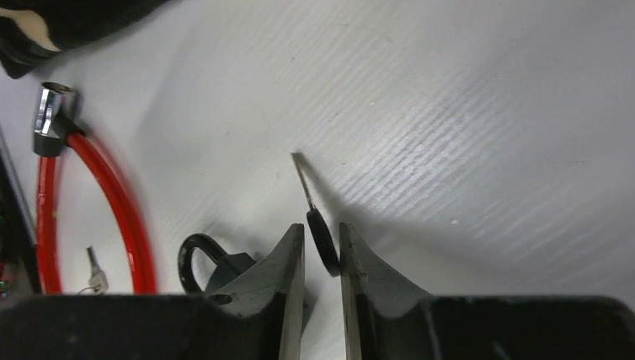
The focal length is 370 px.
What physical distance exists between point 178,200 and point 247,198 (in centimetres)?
6.1

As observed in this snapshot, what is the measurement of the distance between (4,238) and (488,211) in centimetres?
46.4

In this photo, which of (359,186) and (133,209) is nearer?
(359,186)

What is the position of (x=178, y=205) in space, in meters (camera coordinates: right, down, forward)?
(-0.089, 0.016, 0.235)

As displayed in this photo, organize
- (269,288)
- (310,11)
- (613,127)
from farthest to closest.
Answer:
(310,11) → (613,127) → (269,288)

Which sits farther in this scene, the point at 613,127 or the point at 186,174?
the point at 186,174

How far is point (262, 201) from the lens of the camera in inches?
7.62

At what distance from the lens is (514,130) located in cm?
12.6

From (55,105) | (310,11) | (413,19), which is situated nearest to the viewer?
(413,19)

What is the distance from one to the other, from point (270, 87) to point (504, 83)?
110mm

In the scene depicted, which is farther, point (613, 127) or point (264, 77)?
point (264, 77)

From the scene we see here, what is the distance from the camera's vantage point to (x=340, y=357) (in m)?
0.168

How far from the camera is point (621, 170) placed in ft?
0.358

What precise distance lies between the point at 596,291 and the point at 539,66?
7.6 centimetres

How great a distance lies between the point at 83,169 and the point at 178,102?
0.135 m

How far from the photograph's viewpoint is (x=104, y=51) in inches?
11.08

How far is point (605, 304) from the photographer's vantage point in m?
0.034

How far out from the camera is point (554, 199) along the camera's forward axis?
119 millimetres

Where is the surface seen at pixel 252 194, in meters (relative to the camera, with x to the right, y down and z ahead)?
(-0.035, 0.008, 0.198)

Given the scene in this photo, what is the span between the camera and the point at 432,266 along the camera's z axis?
0.469 feet

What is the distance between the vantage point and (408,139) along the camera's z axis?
0.148 m

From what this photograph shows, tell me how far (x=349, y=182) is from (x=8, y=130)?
428 millimetres

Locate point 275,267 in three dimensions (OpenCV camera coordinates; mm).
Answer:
(-11, 23, 96)
